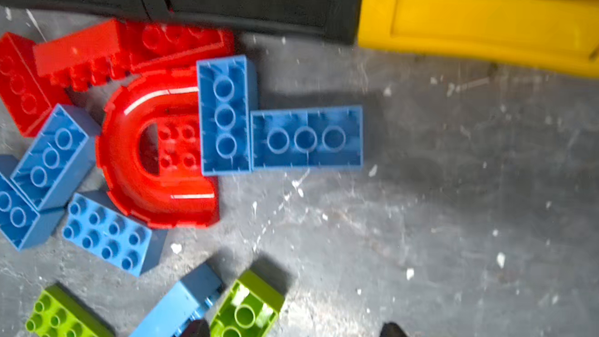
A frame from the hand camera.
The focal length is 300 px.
Which way, right or left, should the yellow bin near (490, 25) be shifted to be centred horizontally in the image?
[A] left
[B] right
Answer: [A] left
If the robot moves its gripper to the right, does the gripper move away from the upturned green brick near (240, 327)?
[A] No
[B] Yes
Answer: [B] Yes
which way does the upturned green brick near (240, 327) move in the image to get to the yellow bin near (490, 25), up or down?
[A] down
[B] up
Answer: [B] up
